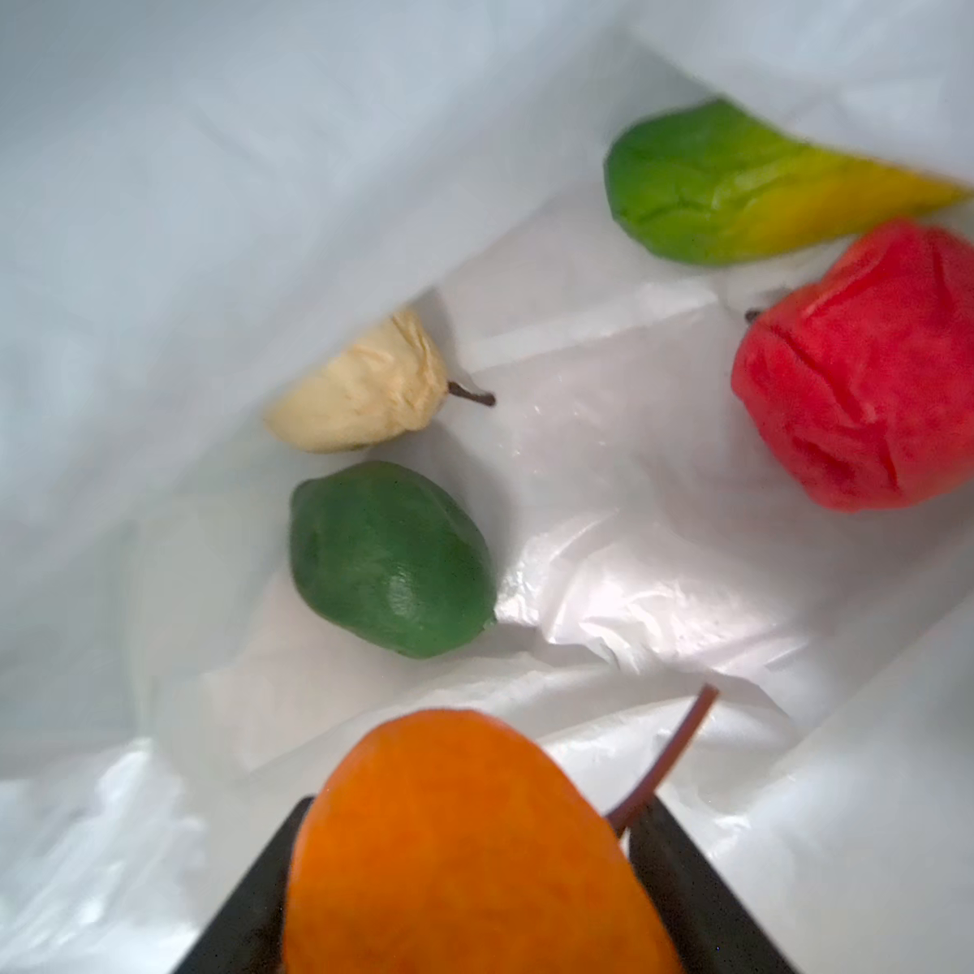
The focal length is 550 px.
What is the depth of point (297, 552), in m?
0.21
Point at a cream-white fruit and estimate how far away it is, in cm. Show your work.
Position in the image: (362, 393)
Edge pixels: (263, 420), (443, 358)
Span in pixels = sqrt((443 - 263)^2 + (420 - 358)^2) = 190 px
True span: about 7.8 cm
Distance from the camera = focal length * true span / span in pixels = 550 * 7.8 / 190 = 22.6 cm
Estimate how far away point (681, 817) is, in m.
0.20
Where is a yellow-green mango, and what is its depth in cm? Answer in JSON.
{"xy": [757, 184], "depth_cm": 16.5}
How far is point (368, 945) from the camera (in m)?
0.06
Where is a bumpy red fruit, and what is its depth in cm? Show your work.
Position in the image: (893, 372)
Edge pixels: (831, 269), (963, 482)
Span in pixels = sqrt((963 - 831)^2 + (482 - 269)^2) = 251 px
True span: about 6.2 cm
Distance from the camera = focal length * true span / span in pixels = 550 * 6.2 / 251 = 13.6 cm
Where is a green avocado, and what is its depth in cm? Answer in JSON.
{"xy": [392, 559], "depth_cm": 19.1}
